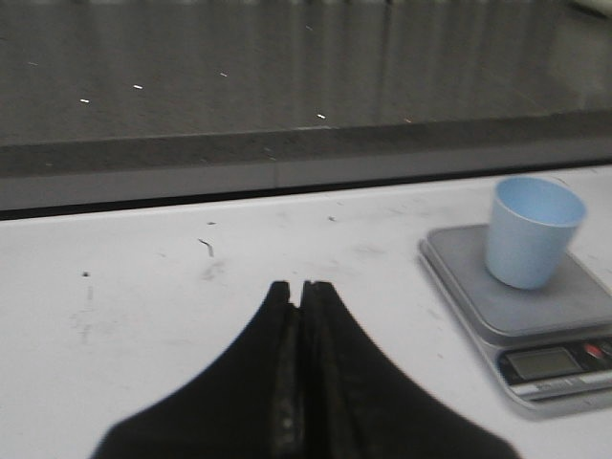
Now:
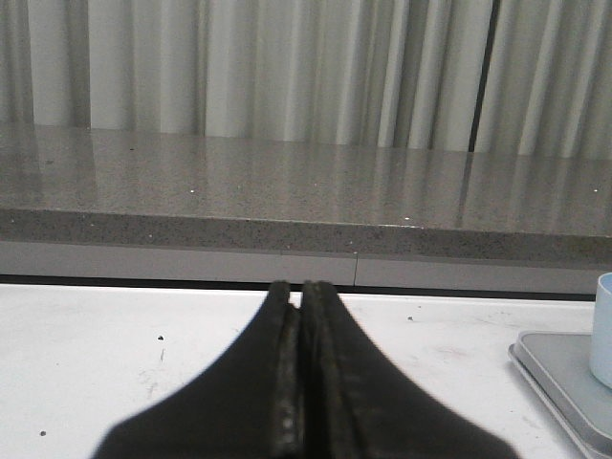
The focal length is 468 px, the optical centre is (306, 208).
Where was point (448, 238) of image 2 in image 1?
[364, 135]
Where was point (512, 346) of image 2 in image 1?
[420, 244]
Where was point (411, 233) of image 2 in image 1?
[327, 134]
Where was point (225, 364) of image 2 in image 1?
on the gripper
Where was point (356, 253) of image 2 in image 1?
[273, 159]
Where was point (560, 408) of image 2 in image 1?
[458, 302]
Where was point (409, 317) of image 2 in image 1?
[330, 217]
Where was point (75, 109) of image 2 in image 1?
out of view
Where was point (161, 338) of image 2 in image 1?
[85, 274]
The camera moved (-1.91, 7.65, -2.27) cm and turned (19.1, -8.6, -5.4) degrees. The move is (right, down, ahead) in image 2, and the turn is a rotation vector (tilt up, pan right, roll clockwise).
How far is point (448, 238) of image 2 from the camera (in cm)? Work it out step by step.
In image 1: (364, 135)
Lens distortion: small
With the camera's turn undone = (364, 135) rotated by (-19.1, 8.6, 5.4) degrees = (438, 302)
Disparity in y = 302 - 238 = 64 px
Pixels from centre = 302 - 208 = 94 px
Depth = (focal length · move down - pixels from centre · move ahead) / disparity = (468 · 7.65 - 94 · (-2.27)) / 64 = (3580.2 - (-213.38)) / 64 = 3793.58 / 64 = 59.3 cm
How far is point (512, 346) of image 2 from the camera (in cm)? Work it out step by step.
In image 1: (420, 244)
Lens distortion: small
With the camera's turn undone = (420, 244) rotated by (-19.1, 8.6, 5.4) degrees = (501, 435)
Disparity in y = 435 - 346 = 89 px
Pixels from centre = 435 - 208 = 227 px
Depth = (focal length · move down - pixels from centre · move ahead) / disparity = (468 · 7.65 - 227 · (-2.27)) / 89 = (3580.2 - (-515.29)) / 89 = 4095.49 / 89 = 46.0 cm
